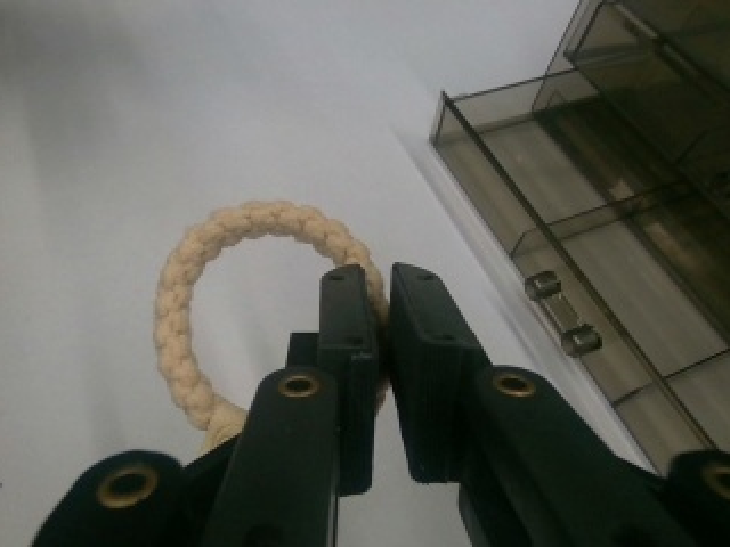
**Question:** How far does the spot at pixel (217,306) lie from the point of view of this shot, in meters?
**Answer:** Around 0.193 meters.

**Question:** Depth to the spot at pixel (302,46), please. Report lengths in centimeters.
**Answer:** The depth is 29.5 centimeters.

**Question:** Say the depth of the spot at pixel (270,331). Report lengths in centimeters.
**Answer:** 19.0 centimeters.

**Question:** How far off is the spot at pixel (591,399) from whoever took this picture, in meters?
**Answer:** That's 0.194 meters.

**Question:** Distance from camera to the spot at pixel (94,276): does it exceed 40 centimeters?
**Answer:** No.

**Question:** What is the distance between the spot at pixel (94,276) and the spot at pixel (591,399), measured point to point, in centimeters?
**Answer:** ~20.0 centimeters

